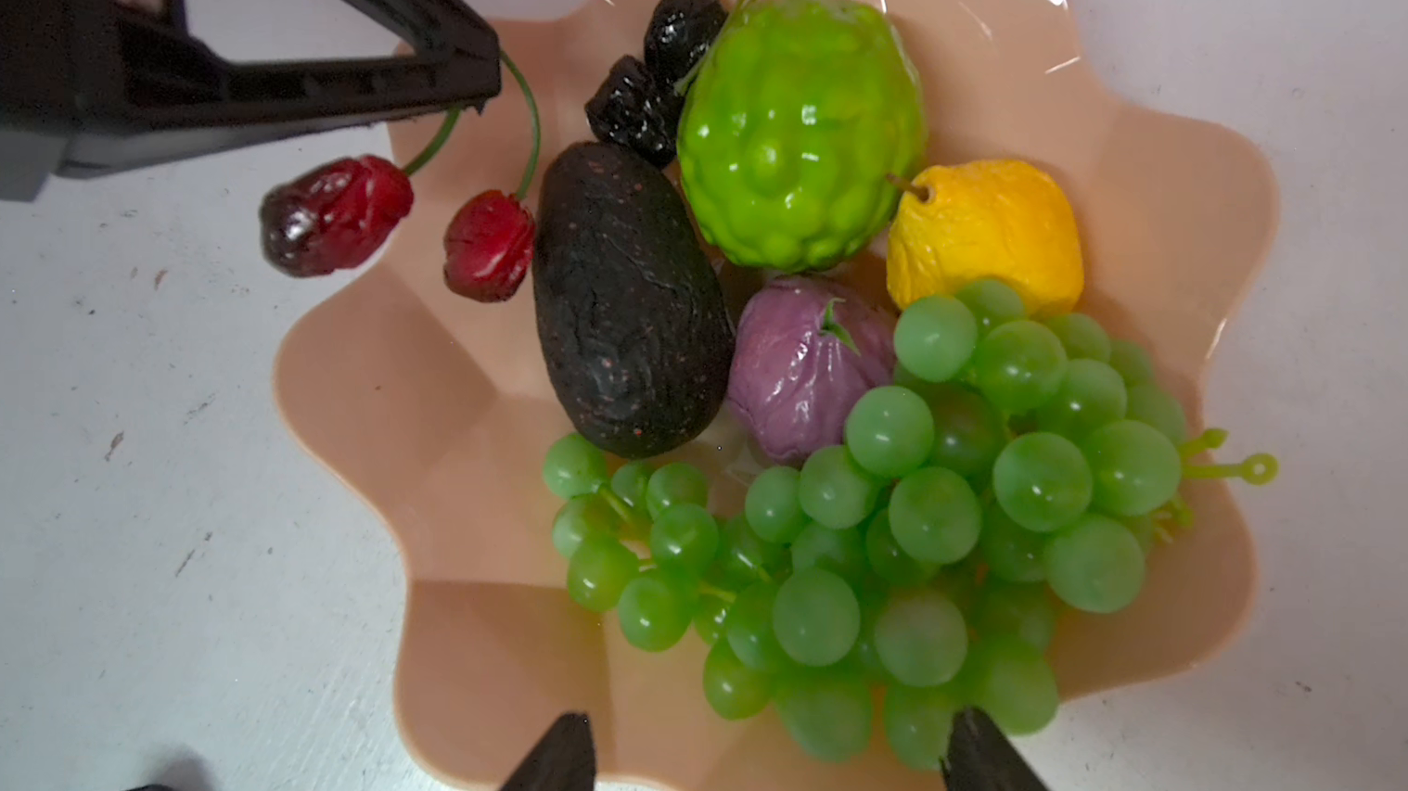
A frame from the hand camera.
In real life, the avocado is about 0.087 meters long.
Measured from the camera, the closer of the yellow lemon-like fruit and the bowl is the yellow lemon-like fruit.
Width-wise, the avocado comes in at 0.050 meters.
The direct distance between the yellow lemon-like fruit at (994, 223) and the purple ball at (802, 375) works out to 0.059 meters.
